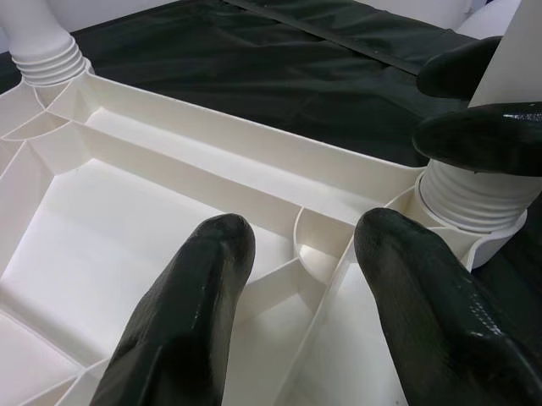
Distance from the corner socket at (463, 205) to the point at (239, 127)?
155 mm

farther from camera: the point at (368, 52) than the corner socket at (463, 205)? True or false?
true

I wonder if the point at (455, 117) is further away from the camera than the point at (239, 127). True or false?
false

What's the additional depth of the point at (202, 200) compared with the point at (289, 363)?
74 mm

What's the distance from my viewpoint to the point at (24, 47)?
255 mm

